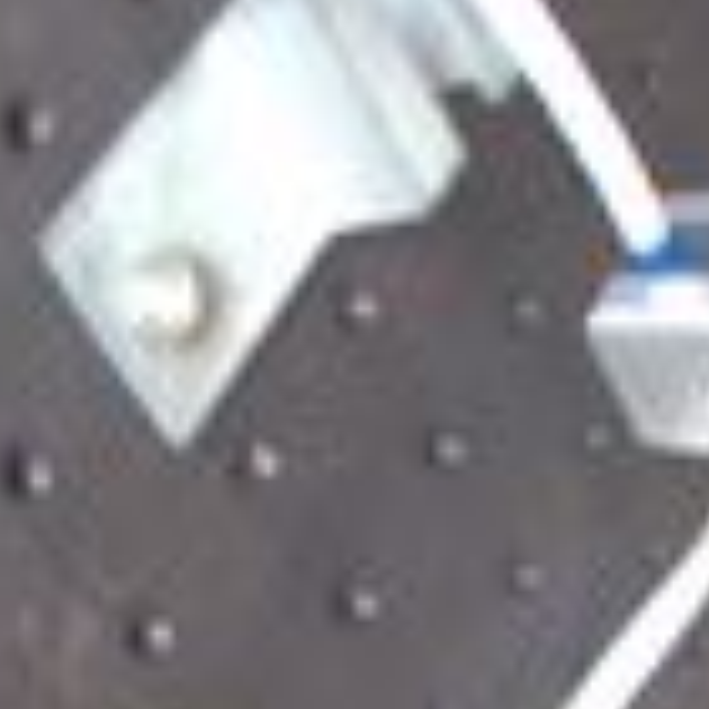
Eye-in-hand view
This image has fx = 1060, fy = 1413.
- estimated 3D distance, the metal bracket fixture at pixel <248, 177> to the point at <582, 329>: 8 centimeters
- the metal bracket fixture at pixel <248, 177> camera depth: 17 centimeters
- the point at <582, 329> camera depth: 21 centimeters
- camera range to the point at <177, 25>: 16 centimeters
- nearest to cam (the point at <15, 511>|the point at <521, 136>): The point at <15, 511>
